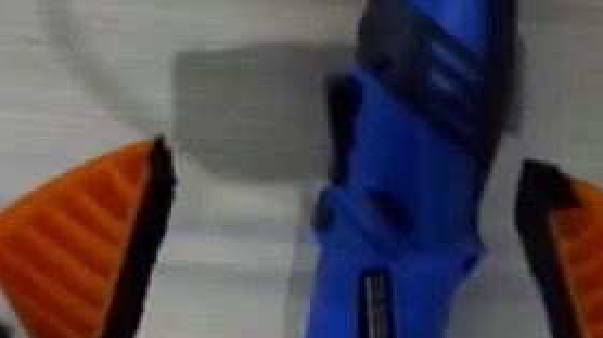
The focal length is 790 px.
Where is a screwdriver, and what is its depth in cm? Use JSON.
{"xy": [406, 202], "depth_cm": 23.4}
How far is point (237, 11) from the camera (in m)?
0.254
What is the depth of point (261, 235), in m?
0.284
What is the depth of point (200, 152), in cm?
27.3
